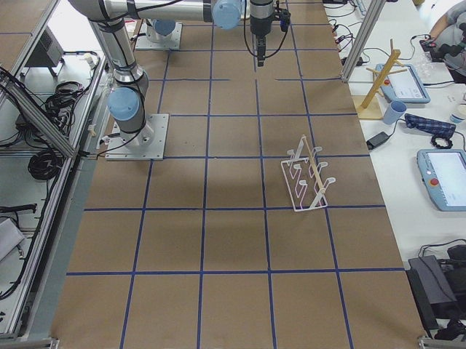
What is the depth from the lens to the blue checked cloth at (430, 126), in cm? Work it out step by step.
Opposite edges: (405, 119), (455, 132)
Actual span ≈ 24.2 cm
Apparent span = sqrt((455 - 405)^2 + (132 - 119)^2) = 52 px
Focal length ≈ 270 px
Depth = focal length * actual span / apparent span = 270 * 24.2 / 52 = 125.7 cm
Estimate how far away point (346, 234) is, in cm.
100.4
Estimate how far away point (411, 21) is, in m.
1.80
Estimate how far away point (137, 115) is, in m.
1.06
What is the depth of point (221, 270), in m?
0.95
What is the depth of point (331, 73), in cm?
143.9
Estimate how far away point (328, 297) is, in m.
0.90
